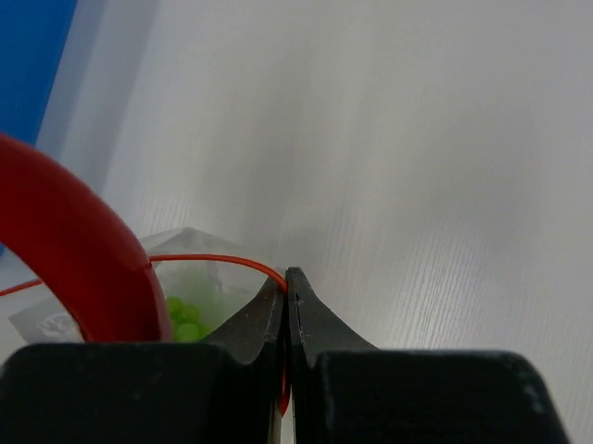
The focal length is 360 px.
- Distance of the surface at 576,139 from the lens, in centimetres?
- 28.4 centimetres
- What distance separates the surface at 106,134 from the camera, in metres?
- 0.357 metres
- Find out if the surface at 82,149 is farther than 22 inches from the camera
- no
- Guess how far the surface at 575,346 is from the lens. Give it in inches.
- 11.0 inches
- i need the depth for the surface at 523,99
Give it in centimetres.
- 29.2 centimetres
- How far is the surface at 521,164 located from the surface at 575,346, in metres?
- 0.149 metres
